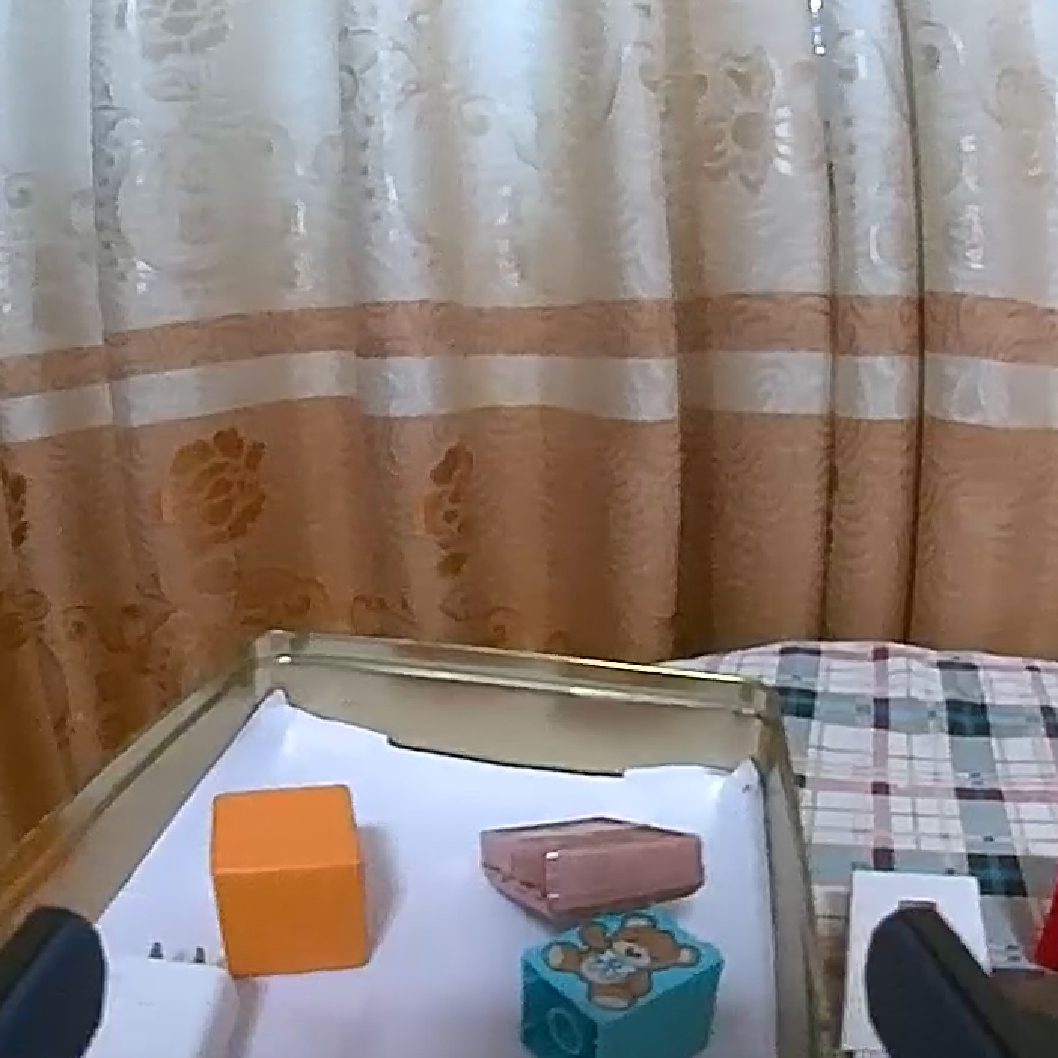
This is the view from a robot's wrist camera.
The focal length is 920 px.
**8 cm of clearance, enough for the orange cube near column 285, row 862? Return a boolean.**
True

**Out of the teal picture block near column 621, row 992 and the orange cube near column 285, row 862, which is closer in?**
That would be the teal picture block.

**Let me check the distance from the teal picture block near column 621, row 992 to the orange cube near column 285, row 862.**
About 9.2 cm apart.

